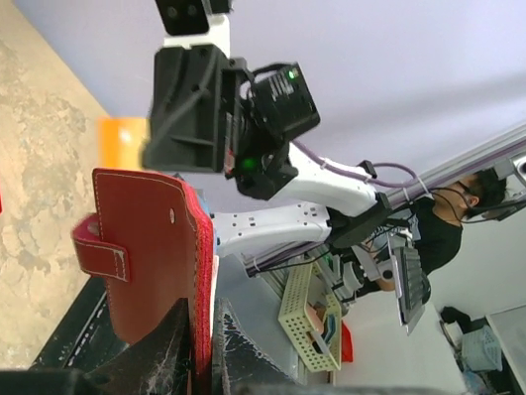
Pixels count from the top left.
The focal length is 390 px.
end effector tip to the red cover at [147, 240] distance: 45 millimeters
